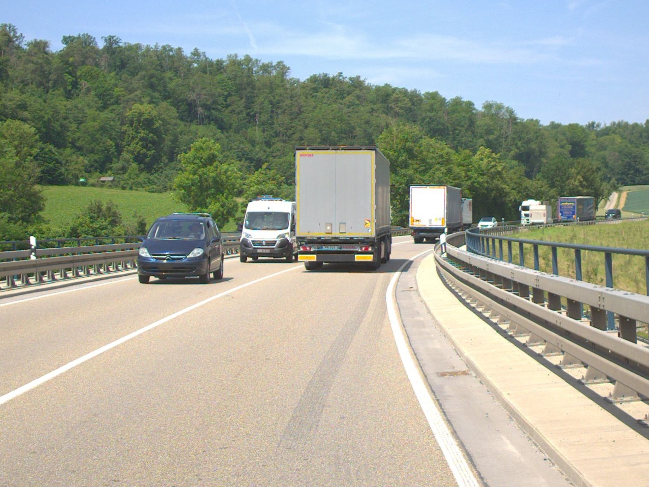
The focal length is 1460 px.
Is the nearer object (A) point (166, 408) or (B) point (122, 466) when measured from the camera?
(B) point (122, 466)

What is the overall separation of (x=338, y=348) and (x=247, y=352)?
3.99 feet

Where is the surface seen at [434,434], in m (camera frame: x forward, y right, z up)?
(10.43, 0.79, -1.35)

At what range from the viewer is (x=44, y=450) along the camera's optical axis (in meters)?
9.63

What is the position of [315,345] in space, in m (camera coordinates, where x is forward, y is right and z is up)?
(17.83, -0.10, -1.24)

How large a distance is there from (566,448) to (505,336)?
8.53 m

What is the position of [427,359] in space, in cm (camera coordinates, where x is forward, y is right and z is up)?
(1619, 114, -128)

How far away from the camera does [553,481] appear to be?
28.1 ft

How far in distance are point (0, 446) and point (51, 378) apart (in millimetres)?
4236

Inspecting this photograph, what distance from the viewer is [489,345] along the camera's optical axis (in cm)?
1670

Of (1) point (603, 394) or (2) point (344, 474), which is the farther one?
(1) point (603, 394)

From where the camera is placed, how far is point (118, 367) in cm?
1516

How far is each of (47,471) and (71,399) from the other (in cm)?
350

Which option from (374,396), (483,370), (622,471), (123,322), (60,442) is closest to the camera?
(622,471)

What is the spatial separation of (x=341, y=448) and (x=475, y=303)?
1502 centimetres

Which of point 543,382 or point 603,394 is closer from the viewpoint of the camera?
point 603,394

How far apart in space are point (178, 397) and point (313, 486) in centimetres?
434

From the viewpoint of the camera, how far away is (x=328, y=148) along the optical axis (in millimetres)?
45273

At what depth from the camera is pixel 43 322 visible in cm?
2165

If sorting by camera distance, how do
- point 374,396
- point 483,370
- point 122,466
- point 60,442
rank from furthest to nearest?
1. point 483,370
2. point 374,396
3. point 60,442
4. point 122,466

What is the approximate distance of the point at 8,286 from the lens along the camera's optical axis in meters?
31.5

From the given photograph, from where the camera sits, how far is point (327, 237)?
45.3 meters

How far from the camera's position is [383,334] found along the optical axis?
19804 millimetres
